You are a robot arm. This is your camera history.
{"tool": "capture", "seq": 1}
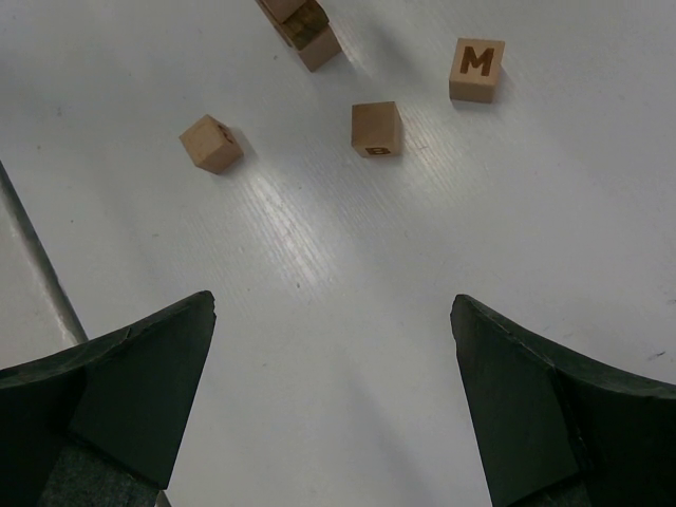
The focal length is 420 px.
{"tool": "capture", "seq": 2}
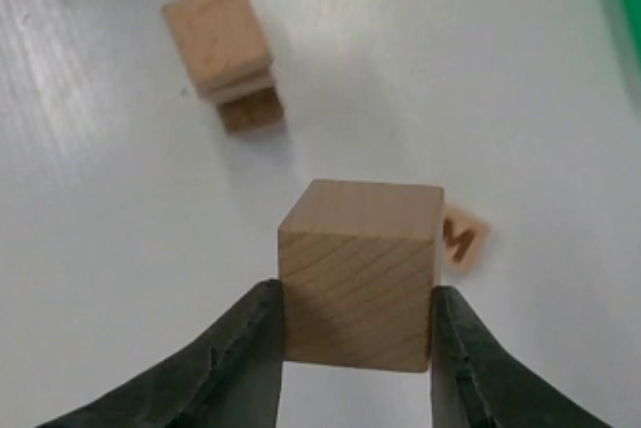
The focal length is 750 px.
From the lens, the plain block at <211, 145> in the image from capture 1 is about thirty-one centimetres away.
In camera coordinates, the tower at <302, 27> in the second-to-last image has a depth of twenty-eight centimetres.
